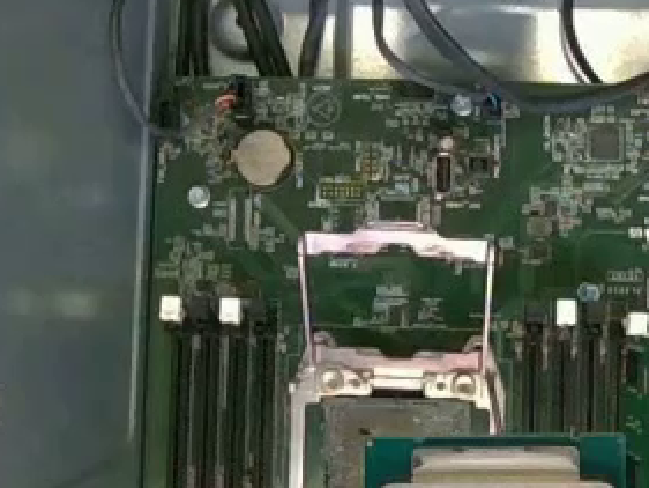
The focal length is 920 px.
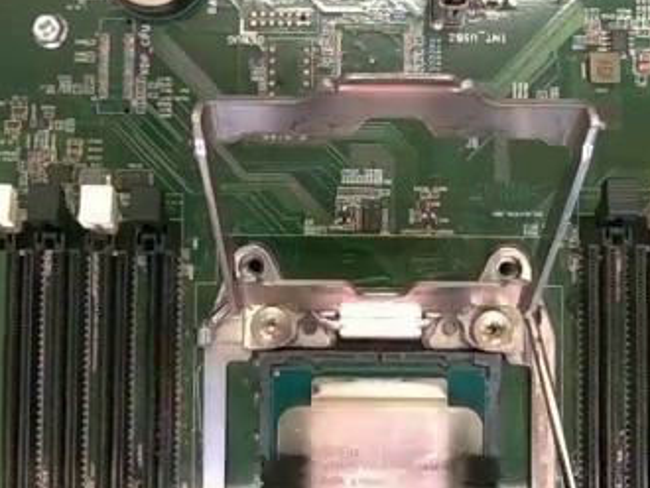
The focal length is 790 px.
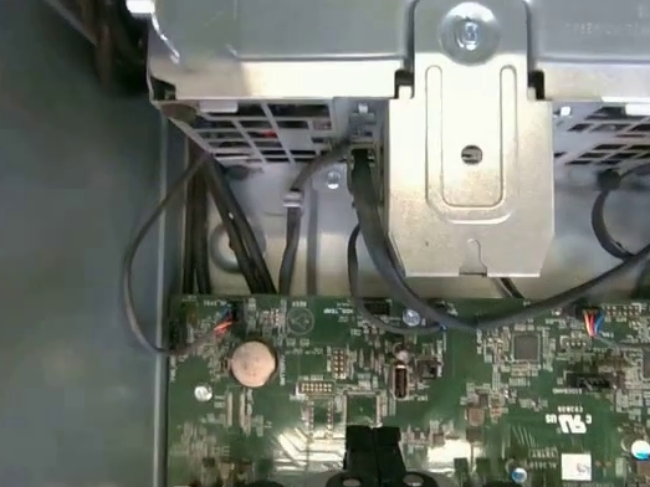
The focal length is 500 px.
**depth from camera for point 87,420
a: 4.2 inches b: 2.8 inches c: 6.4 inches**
c

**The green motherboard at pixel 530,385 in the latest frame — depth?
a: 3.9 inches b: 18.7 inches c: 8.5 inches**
c

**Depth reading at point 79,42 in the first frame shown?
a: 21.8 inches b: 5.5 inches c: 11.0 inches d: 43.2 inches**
c

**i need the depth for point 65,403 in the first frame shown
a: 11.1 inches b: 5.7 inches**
a

